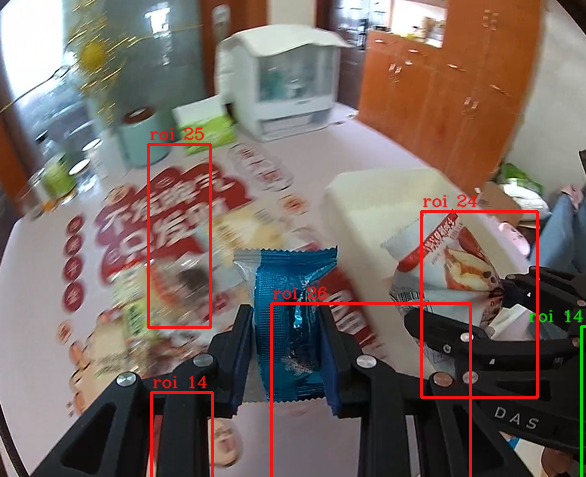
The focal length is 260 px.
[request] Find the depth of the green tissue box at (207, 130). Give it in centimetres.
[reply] ~56.4 centimeters
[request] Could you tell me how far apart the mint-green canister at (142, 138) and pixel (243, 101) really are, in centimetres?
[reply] ~26.1 centimeters
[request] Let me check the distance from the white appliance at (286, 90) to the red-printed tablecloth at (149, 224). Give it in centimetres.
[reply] ~43.8 centimeters
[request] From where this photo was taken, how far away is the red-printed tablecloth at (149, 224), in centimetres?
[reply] ~42.3 centimeters
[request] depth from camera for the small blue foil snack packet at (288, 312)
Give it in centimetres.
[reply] ~10.4 centimeters
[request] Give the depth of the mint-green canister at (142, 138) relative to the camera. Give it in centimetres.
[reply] ~49.9 centimeters
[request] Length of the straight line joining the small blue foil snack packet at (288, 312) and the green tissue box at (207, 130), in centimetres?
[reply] ~58.3 centimeters
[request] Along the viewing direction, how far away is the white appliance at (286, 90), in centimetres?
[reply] ~55.2 centimeters
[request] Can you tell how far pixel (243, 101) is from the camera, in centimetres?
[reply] ~56.0 centimeters
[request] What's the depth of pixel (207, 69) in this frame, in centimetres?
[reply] ~57.2 centimeters
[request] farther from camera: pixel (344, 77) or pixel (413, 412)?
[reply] pixel (344, 77)
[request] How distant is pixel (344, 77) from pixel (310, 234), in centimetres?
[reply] ~301.6 centimeters
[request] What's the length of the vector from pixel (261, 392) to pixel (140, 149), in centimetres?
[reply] ~61.4 centimeters
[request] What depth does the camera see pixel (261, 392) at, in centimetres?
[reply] ~10.2 centimeters
